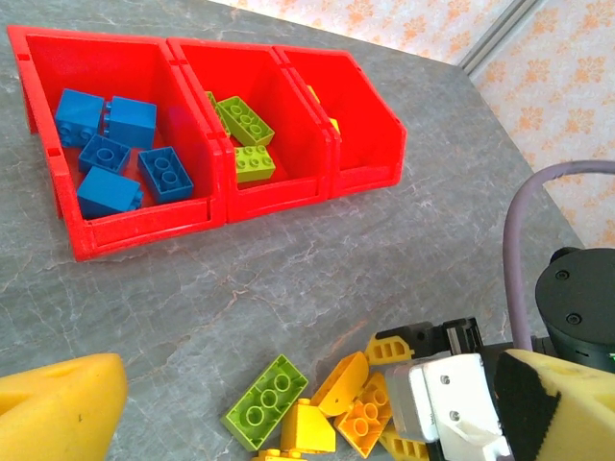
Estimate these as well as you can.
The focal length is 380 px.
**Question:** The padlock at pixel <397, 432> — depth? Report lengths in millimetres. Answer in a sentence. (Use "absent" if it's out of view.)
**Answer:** absent

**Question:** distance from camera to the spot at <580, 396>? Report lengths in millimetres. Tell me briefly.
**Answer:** Roughly 66 millimetres.

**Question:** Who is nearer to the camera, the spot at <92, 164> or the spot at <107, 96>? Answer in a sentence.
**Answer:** It looks like the spot at <92, 164> is nearer.

